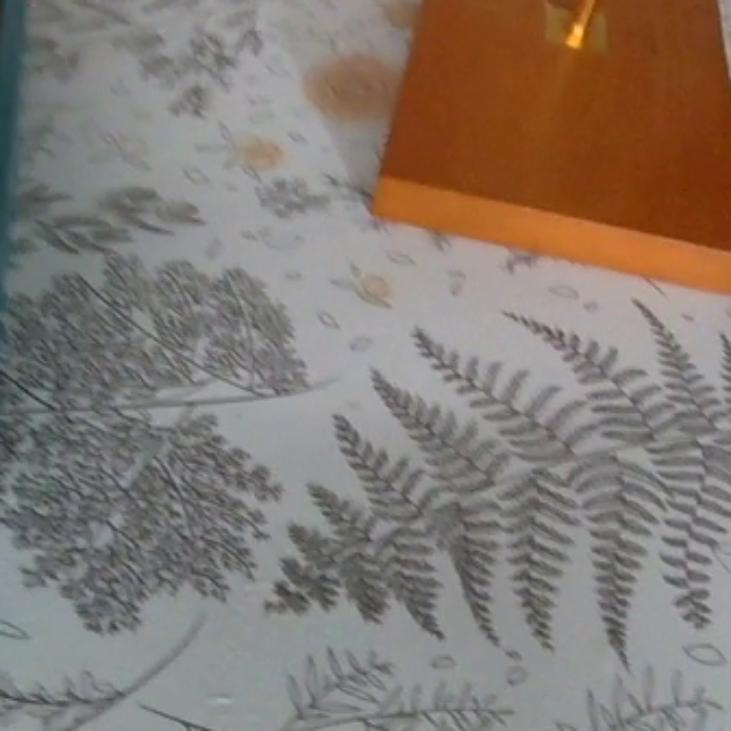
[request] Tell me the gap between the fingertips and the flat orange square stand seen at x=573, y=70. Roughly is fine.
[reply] 0.26 m
